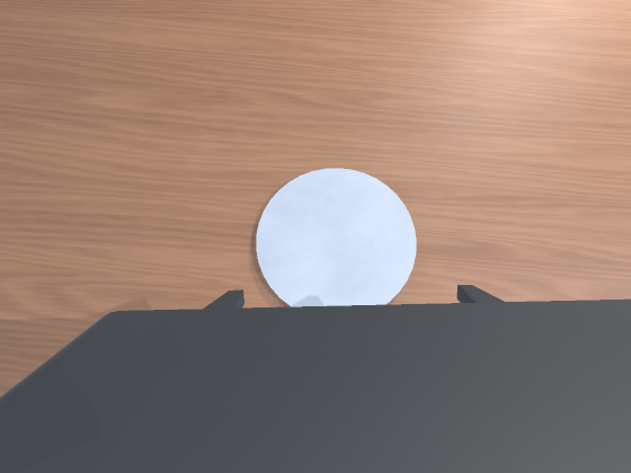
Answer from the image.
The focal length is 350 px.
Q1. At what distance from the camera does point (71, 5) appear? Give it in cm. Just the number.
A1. 30.2

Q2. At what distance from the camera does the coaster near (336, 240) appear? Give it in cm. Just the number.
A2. 22.2

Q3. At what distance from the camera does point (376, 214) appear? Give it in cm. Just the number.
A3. 22.7

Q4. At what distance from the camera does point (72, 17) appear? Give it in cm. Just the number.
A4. 29.7

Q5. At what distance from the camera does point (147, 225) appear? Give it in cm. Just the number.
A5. 23.3

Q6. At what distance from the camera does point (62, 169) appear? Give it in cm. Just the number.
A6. 24.9

